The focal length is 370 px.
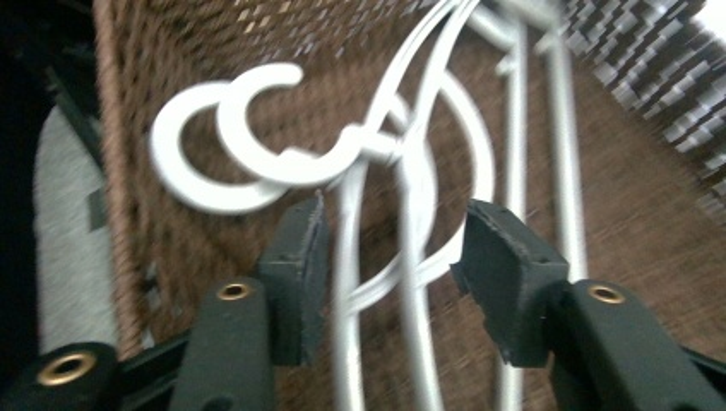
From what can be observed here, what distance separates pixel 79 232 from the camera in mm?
1002

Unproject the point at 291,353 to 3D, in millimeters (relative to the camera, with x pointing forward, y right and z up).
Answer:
(76, -15, -30)

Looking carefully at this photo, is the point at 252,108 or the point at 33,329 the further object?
the point at 33,329

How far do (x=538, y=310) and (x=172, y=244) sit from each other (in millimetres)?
122

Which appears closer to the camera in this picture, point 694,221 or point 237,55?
point 694,221

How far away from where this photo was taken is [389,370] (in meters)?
0.197

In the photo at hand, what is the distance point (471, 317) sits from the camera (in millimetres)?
200

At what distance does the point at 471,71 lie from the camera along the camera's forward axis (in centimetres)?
26.0

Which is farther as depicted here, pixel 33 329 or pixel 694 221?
pixel 33 329

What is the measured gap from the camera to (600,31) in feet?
0.763

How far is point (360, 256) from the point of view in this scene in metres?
0.220

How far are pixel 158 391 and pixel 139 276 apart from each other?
59mm

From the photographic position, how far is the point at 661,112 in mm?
215

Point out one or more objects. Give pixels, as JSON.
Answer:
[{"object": "white hangers", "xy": [411, 175]}]

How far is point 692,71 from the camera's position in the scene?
0.190 meters

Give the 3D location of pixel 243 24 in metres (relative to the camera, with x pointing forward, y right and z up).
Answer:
(0.249, -0.080, 0.122)

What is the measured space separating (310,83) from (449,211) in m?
0.141

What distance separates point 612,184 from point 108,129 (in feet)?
0.825
